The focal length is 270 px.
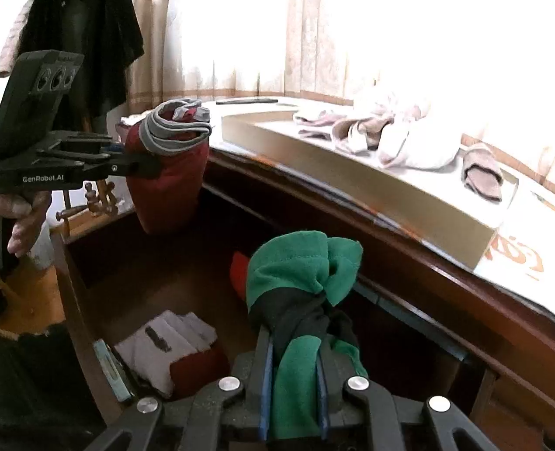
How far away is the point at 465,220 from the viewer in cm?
10.7

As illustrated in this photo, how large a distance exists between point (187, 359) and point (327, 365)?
0.16 meters

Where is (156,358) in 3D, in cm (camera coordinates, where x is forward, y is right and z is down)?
(18.5, -10.1, 10.5)

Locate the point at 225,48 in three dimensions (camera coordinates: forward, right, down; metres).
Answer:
(0.774, -0.184, -0.620)

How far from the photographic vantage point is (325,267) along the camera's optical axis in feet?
0.39

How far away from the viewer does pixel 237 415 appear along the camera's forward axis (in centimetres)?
6.0

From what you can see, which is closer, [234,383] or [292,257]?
[234,383]

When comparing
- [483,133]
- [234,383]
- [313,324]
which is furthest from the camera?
[483,133]

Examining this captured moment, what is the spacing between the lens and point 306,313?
104 millimetres

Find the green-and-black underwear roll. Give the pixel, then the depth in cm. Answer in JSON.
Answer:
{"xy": [300, 280], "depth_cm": 11.6}

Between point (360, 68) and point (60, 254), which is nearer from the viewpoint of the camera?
point (60, 254)

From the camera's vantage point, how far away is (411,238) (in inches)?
5.31

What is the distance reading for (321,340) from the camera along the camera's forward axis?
0.09 metres

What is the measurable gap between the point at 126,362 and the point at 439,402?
0.731 ft

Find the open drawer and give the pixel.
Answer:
(81, 311)

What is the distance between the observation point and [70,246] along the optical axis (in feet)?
0.74

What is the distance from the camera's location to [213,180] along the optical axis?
25.6 cm

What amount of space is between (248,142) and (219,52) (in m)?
0.81

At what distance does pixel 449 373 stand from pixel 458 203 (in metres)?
0.17
